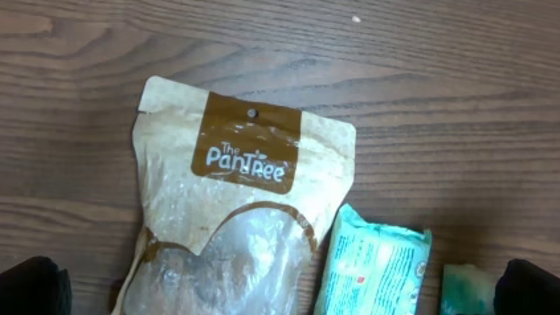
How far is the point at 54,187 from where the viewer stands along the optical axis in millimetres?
291

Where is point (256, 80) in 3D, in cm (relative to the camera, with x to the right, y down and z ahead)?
(-1.8, -5.7, 31.3)

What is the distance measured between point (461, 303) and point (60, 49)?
340 millimetres

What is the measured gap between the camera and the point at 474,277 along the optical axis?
12.94 inches

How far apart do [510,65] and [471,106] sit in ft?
0.162

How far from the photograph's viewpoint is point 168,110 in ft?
0.956

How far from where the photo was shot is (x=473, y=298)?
318mm

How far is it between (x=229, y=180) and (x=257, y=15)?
124 millimetres

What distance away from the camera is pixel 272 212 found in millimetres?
293

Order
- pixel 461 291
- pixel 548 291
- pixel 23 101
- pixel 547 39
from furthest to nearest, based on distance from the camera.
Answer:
pixel 547 39 → pixel 461 291 → pixel 23 101 → pixel 548 291

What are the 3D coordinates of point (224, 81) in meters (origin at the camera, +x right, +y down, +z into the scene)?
(-0.041, -0.055, 0.309)

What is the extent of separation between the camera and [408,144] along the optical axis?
34.0cm

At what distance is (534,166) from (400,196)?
12.2cm

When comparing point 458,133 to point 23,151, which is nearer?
point 23,151

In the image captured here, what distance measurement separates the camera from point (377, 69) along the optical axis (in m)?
0.331

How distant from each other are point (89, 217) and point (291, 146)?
14.9 centimetres

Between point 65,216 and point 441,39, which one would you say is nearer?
point 65,216

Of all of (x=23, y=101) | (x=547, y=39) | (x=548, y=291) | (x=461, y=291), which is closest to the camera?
(x=548, y=291)

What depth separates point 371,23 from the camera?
1.075 feet

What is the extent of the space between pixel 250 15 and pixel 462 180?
21.3 centimetres

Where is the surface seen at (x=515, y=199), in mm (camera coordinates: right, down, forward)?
(195, 34, 362)

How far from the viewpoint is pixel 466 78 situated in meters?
0.346

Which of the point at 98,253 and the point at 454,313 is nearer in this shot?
the point at 98,253
